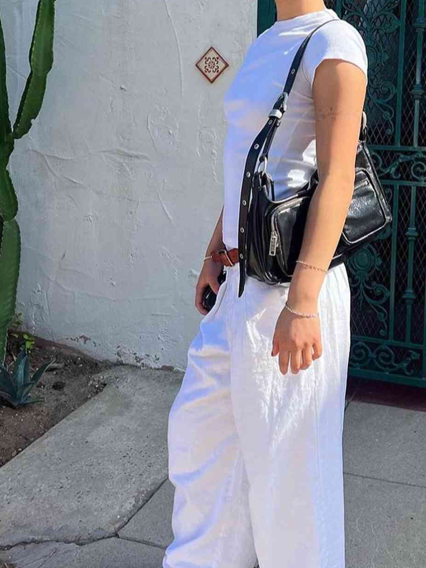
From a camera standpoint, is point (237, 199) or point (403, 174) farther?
point (403, 174)

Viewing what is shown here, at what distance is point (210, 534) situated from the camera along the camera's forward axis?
2134 mm

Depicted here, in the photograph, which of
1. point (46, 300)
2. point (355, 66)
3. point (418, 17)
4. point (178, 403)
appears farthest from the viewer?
point (46, 300)

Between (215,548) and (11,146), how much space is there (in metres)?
2.52

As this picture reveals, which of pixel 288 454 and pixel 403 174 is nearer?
pixel 288 454

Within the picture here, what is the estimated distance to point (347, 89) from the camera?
1666 millimetres

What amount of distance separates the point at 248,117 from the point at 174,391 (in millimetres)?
2499

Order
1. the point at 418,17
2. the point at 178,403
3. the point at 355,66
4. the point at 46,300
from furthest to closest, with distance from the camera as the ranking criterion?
the point at 46,300, the point at 418,17, the point at 178,403, the point at 355,66

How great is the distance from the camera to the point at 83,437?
145 inches

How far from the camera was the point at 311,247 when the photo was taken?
1.70m

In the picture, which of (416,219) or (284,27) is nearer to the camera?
(284,27)

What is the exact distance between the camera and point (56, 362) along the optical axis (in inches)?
176

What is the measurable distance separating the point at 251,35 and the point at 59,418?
7.11 feet

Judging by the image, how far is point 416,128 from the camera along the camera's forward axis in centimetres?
370

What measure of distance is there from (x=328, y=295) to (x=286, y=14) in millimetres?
709

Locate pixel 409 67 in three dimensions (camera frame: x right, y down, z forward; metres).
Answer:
(1.00, -1.10, 3.78)

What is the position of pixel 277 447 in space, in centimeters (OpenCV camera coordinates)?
(16, 40, 192)

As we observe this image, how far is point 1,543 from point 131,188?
2.00 meters

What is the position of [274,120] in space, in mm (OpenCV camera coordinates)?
(139, -374, 1721)

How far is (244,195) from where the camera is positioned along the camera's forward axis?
5.83ft

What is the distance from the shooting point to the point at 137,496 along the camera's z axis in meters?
3.14

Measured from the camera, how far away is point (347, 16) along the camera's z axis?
3826mm

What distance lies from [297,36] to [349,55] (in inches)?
6.9
